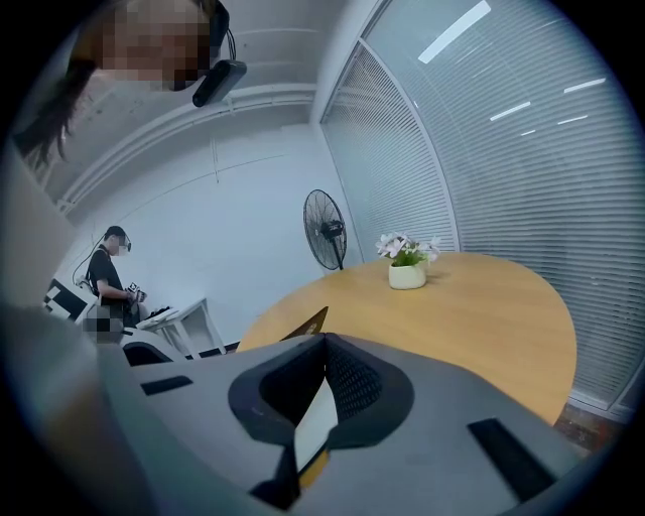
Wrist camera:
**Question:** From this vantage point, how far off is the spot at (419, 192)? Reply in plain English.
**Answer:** 0.81 m from the camera.

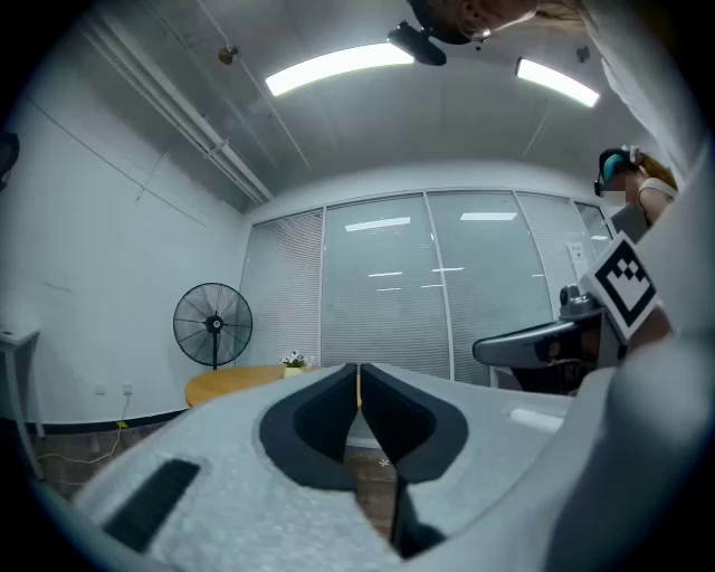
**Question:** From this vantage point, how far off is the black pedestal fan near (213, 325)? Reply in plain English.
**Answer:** 1.30 m from the camera.

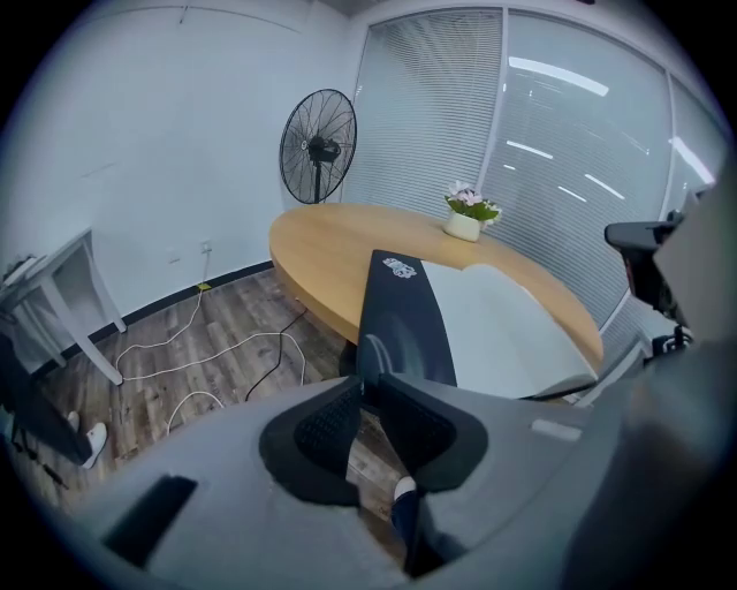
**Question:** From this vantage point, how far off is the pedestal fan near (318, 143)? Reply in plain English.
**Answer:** 0.91 m from the camera.

